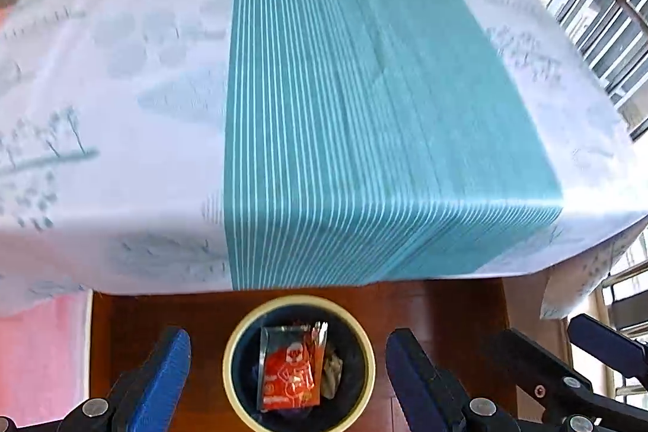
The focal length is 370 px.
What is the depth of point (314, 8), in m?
0.245
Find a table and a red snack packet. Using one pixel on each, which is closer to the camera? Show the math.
Table: pixel (289, 74), depth ≈ 21.2 cm
Red snack packet: pixel (289, 374), depth ≈ 59.0 cm
Depths: 21.2 < 59.0
Answer: table
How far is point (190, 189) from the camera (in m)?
0.178
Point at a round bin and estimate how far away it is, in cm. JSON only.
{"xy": [359, 374], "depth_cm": 58.7}
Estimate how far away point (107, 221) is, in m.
0.178
